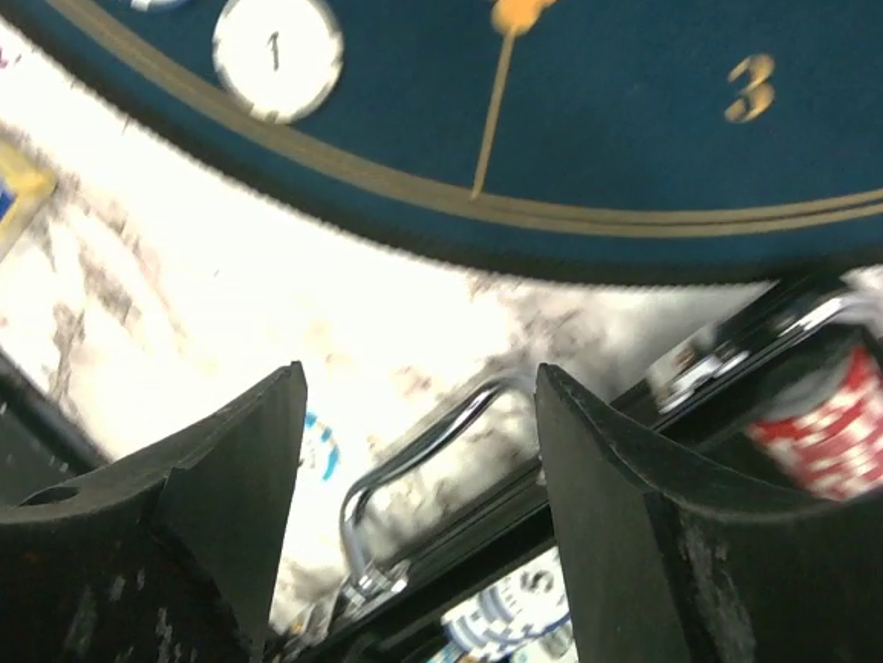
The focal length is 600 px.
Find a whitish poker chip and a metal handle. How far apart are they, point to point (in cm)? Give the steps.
Whitish poker chip: pixel (276, 35), depth ≈ 18.2 cm
Metal handle: pixel (371, 582), depth ≈ 23.5 cm
Offset in the image plane ≈ 19.3 cm
Depth offset = 23.5 - 18.2 = 5.3 cm
Total distance = √(offset in the image plane² + depth offset²) = √(19.3² + 5.3²) = 20.0 cm
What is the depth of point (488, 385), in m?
0.227
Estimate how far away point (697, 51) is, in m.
0.172
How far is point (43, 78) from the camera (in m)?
0.203
